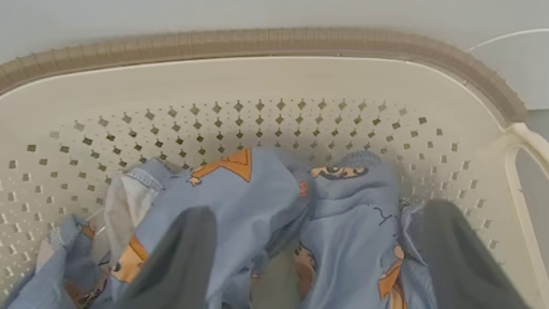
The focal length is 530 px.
Work out how far the surface at (213, 109) is from the camera's viewpoint. Reply in plain English.
30.3 cm.
For this image, determine the depth of the basket seen at (205, 43). Reply in plain English.
I'd estimate 26.4 cm.
From this vantage point, how far off is the surface at (540, 143)? Reply in plain English.
Roughly 23.9 cm from the viewpoint.
The clothes seen at (344, 287) is how far from the camera? Reply in plain English.
Maybe 27.9 cm.
What's the straight distance from the surface at (540, 143) over to the clothes seen at (344, 287)? Reply in plain English.
I get 12.2 cm.
depth from camera for the surface at (505, 172)
Reply in plain English.
Its depth is about 26.1 cm.
